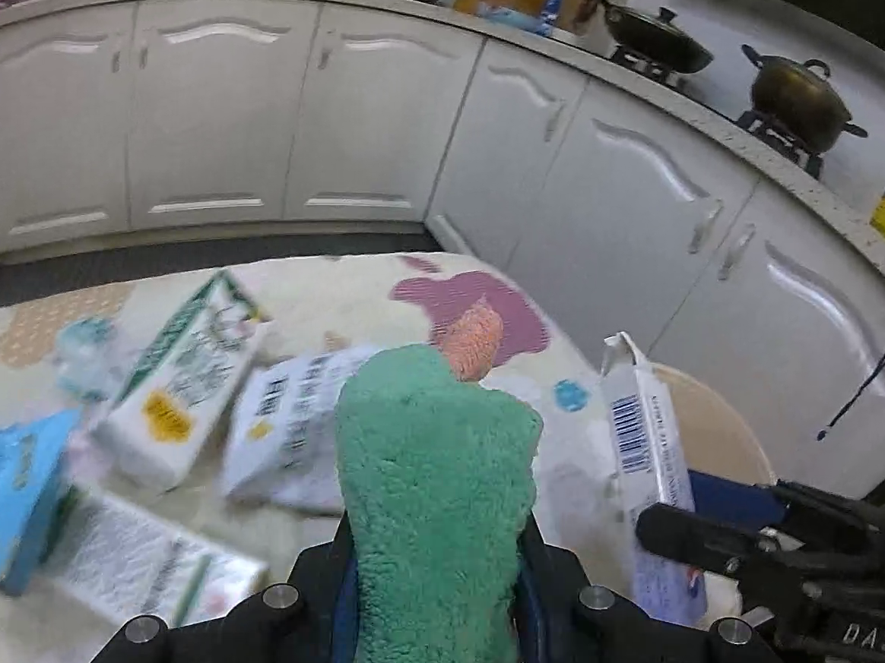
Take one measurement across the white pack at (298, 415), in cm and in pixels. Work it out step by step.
Physical span: about 7.9 cm
Endpoints: (275, 504), (315, 355)
Apparent span = sqrt((315 - 275)^2 + (504 - 355)^2) = 154 px
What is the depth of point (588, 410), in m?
0.337
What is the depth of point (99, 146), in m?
0.825
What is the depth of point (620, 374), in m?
0.177
